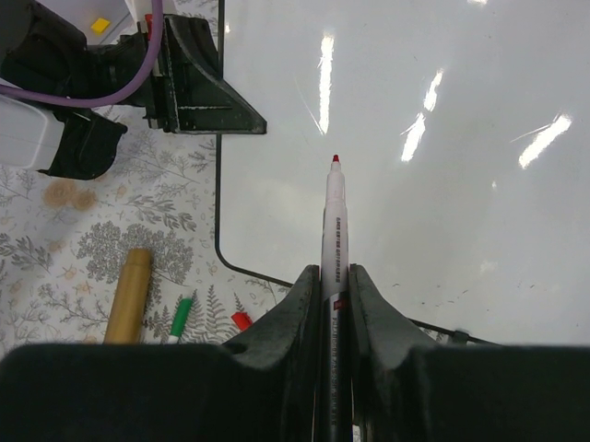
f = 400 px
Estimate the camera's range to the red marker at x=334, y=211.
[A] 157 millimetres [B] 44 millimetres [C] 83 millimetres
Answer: A
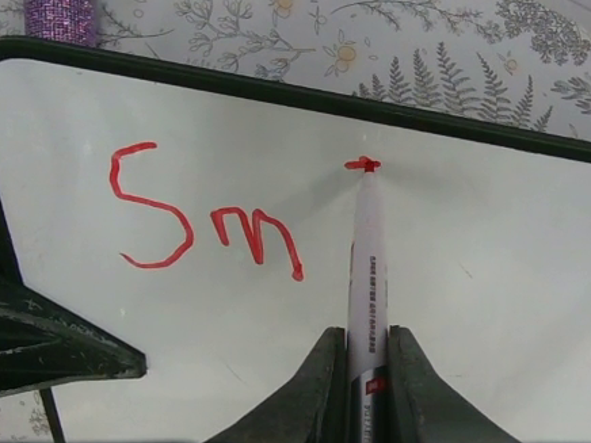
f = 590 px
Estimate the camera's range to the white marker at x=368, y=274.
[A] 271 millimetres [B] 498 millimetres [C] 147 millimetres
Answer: C
